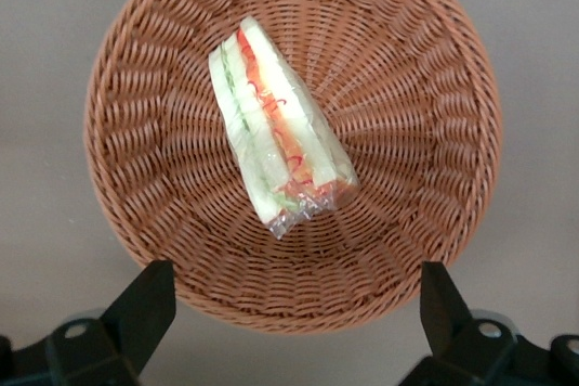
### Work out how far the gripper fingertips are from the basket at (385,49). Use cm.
20.9 centimetres.

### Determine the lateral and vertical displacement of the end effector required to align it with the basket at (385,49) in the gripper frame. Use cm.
Right 5.5 centimetres; up 8.9 centimetres.

